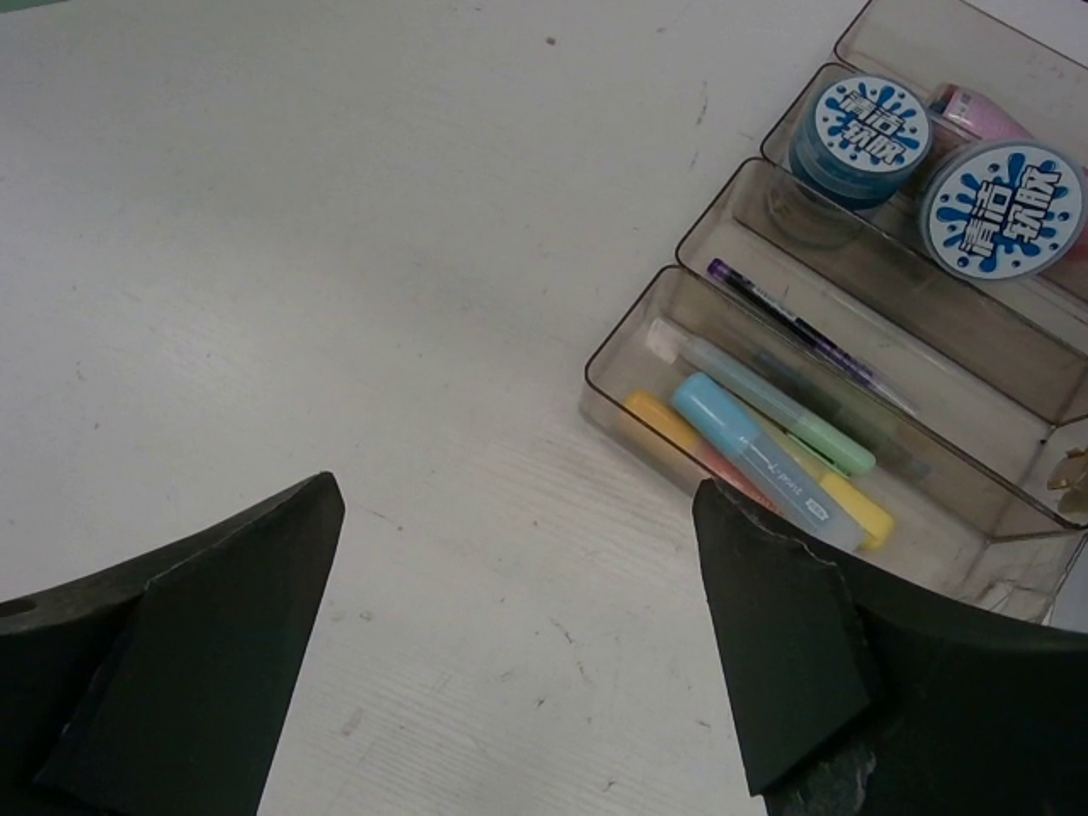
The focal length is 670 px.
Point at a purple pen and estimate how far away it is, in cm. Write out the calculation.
Position in the image: (719, 271)
Endpoints: (711, 264), (915, 413)
Span in the image = √((915 − 711)² + (413 − 264)²) = 253 px
Physical span ≈ 14.3 cm
Distance = focal length × physical span / span in the image = 670 × 14.3 / 253 = 37.9 cm
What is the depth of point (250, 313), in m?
0.390
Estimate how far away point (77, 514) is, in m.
0.360
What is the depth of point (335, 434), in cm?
37.1
